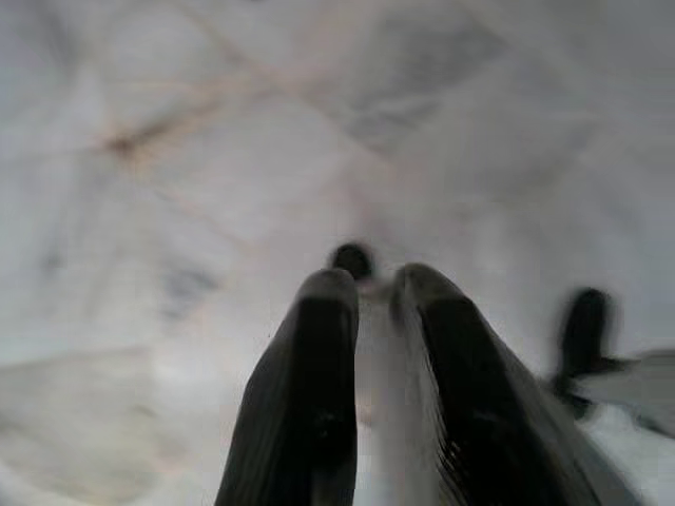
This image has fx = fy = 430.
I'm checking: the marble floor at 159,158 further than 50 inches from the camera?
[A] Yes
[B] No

[B]

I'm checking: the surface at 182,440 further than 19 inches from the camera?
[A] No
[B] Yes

[B]

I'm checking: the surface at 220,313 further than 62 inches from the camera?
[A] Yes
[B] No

[B]

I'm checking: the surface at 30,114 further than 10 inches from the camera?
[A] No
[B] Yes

[B]

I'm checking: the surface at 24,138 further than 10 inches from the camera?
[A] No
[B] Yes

[B]

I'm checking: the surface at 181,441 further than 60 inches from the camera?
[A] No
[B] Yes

[A]

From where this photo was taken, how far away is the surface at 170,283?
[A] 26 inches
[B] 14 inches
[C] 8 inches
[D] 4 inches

[A]

